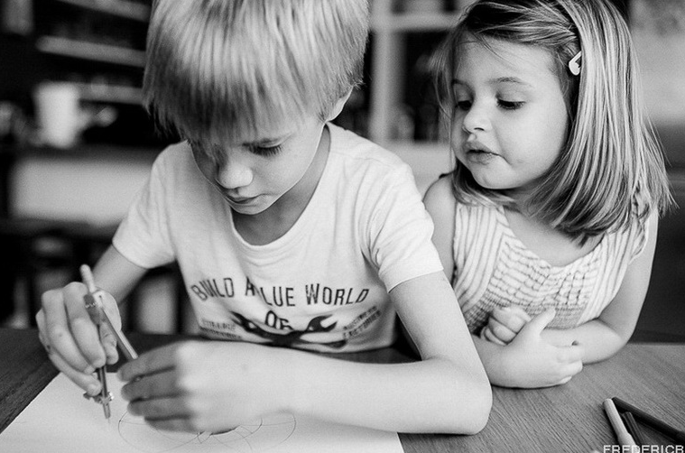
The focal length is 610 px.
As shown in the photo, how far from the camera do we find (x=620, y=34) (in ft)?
2.65

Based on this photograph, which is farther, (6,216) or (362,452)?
(6,216)

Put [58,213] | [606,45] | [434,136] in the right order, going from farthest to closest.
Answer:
[434,136], [58,213], [606,45]

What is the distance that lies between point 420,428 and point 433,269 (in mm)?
191

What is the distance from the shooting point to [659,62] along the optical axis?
2.92 meters

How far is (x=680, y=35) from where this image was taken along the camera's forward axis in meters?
2.89

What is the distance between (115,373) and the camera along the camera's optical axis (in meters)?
0.72

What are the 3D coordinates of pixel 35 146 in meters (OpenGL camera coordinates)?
(-1.29, 0.33, -2.55)

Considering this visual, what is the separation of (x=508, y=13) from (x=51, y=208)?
246 cm

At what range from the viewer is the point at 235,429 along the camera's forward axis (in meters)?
0.58

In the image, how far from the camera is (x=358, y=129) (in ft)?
11.7

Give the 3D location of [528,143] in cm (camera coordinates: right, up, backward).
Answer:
(24, 11, -78)

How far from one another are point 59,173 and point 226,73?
7.95 ft

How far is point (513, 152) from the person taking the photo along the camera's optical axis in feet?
2.55

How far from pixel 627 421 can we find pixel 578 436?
6 cm

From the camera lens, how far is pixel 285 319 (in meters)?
0.85

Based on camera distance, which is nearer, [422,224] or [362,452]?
[362,452]

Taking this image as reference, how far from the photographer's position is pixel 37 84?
359cm

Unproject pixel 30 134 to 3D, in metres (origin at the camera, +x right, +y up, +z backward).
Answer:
(-1.46, 0.43, -2.85)

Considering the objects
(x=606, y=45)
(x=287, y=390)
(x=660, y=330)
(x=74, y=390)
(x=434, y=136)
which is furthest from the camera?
(x=434, y=136)

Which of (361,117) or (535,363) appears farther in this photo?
(361,117)

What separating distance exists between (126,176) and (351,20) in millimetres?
2208

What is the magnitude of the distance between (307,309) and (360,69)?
0.33 metres
